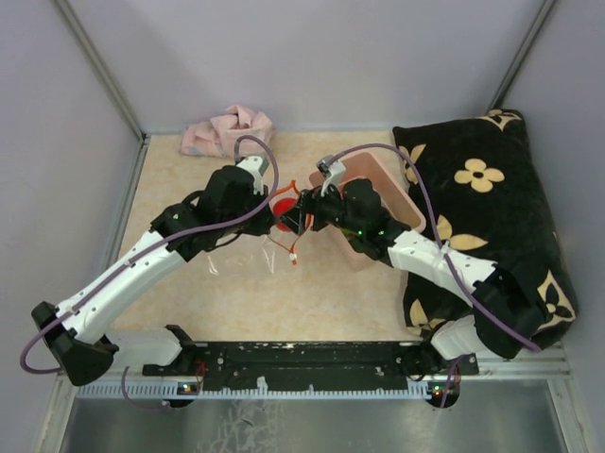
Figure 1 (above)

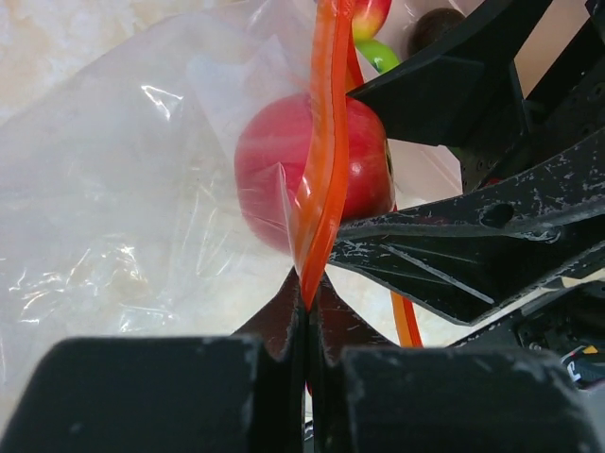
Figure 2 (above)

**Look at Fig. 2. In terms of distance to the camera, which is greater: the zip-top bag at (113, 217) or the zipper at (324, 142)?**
The zip-top bag

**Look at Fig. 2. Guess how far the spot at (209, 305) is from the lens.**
About 0.370 m

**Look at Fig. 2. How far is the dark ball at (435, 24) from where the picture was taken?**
About 0.379 m

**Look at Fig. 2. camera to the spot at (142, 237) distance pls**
About 0.353 m

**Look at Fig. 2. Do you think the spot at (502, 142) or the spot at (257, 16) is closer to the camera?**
The spot at (502, 142)

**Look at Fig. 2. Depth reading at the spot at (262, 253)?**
About 0.384 m

